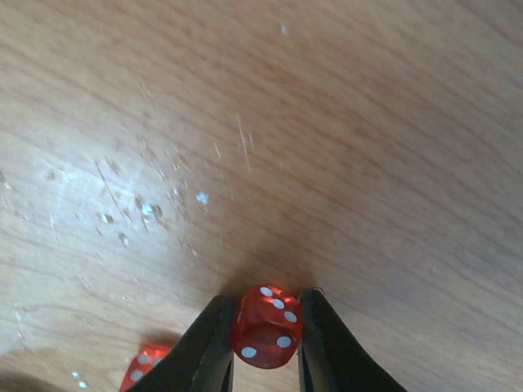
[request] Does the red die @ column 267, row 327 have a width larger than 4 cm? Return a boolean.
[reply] False
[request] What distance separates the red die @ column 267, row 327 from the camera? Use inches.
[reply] 3.3
